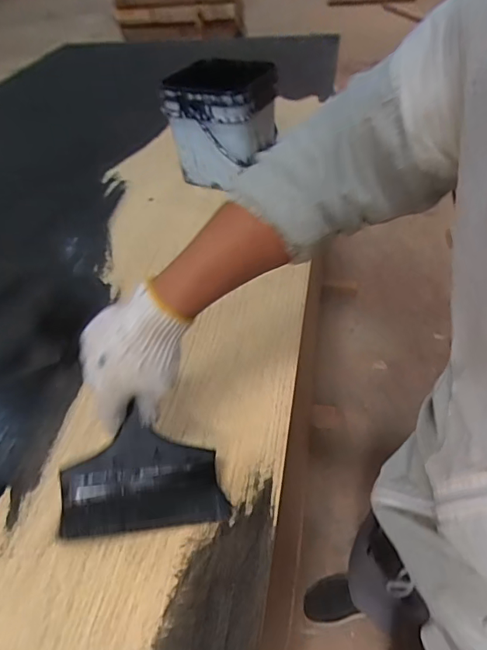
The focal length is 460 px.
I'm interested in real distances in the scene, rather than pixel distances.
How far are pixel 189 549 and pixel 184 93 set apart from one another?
0.788 meters

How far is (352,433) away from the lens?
1.487 metres

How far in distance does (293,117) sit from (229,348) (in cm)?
90.1

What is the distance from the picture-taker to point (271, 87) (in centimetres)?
96.0

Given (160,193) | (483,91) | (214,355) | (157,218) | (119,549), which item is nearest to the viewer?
(483,91)

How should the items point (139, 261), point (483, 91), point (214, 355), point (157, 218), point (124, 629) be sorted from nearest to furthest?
point (483, 91) < point (124, 629) < point (214, 355) < point (139, 261) < point (157, 218)

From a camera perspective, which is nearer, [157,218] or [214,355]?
[214,355]

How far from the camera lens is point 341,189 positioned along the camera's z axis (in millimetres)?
399

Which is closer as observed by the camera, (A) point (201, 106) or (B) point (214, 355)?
(B) point (214, 355)

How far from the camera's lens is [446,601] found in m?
0.381

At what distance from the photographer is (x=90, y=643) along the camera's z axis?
0.410m

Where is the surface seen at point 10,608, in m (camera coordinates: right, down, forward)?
(-0.226, 0.277, 0.439)

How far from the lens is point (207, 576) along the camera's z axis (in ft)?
1.462

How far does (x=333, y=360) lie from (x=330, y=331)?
13.6cm

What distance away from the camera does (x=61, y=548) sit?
0.472 meters

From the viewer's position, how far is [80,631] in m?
0.420

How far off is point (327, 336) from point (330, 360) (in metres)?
0.120

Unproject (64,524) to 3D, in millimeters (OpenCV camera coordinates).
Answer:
(-183, 205, 466)

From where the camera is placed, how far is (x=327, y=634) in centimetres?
109.3

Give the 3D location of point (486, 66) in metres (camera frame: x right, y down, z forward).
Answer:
(0.134, -0.142, 0.261)

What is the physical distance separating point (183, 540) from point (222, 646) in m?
0.106

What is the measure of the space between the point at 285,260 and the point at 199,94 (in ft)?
1.847

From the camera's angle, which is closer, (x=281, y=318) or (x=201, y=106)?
(x=281, y=318)
